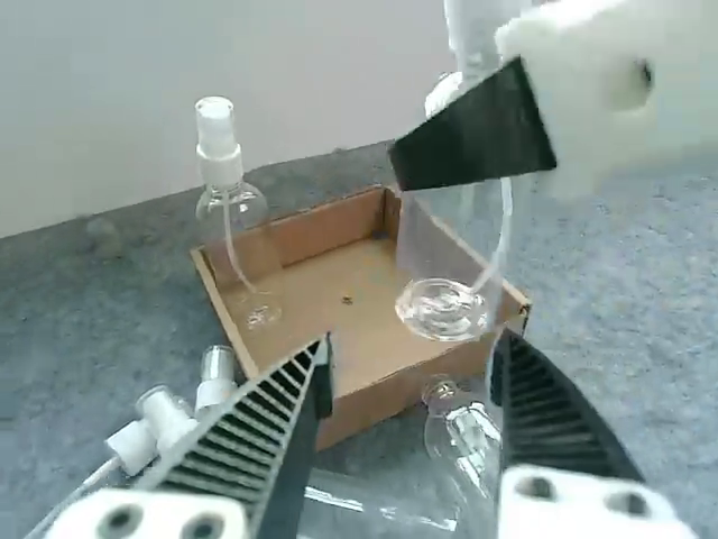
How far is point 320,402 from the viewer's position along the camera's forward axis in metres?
0.12

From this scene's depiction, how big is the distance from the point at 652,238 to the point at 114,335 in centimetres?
38.4

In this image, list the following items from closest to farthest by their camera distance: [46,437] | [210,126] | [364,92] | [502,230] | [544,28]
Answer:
[544,28] → [502,230] → [210,126] → [46,437] → [364,92]

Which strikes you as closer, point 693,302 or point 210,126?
point 210,126

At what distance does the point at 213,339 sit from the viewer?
32.2 cm

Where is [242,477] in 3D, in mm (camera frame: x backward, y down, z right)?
(-85, 35, -19)

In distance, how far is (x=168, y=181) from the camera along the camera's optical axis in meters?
0.46

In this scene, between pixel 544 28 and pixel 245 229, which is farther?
pixel 245 229

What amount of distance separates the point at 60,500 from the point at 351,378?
0.514 feet

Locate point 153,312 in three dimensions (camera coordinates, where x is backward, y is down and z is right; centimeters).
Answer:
(-34.4, 2.9, -13.9)

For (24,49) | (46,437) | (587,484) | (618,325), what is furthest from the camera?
(24,49)

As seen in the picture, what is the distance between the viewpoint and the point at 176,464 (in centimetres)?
8.6

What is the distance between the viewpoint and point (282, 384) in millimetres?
115

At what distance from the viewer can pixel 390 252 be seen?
1.239ft

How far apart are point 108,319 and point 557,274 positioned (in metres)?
0.31

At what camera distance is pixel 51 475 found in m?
0.26

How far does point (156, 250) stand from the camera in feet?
1.30

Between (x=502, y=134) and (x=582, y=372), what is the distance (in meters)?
0.22

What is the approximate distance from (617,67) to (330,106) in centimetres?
41.3

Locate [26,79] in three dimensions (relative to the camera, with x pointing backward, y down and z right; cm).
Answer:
(-36.7, -13.8, -24.1)

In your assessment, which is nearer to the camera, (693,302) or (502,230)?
(502,230)

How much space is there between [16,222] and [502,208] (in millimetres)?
419

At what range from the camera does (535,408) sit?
0.10 meters
